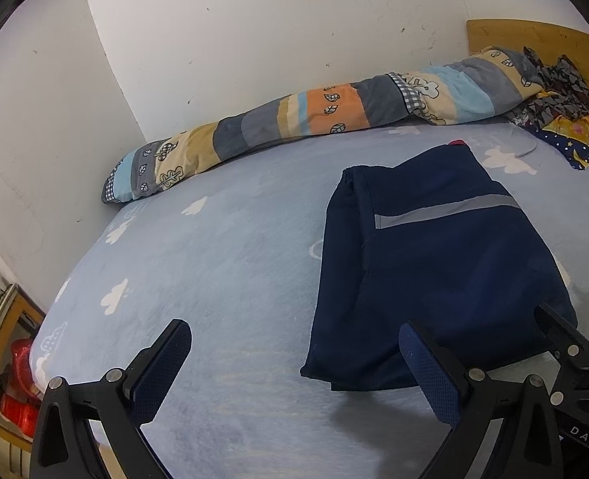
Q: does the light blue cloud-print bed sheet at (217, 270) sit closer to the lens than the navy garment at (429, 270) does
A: No
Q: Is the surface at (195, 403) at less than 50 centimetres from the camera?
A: Yes
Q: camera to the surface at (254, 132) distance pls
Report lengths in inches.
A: Approx. 27.2 inches
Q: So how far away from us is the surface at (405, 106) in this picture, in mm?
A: Approx. 548 millimetres
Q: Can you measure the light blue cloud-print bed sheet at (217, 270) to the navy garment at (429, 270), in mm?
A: Approx. 288 millimetres
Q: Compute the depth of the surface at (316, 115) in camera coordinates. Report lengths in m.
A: Approx. 0.645 metres
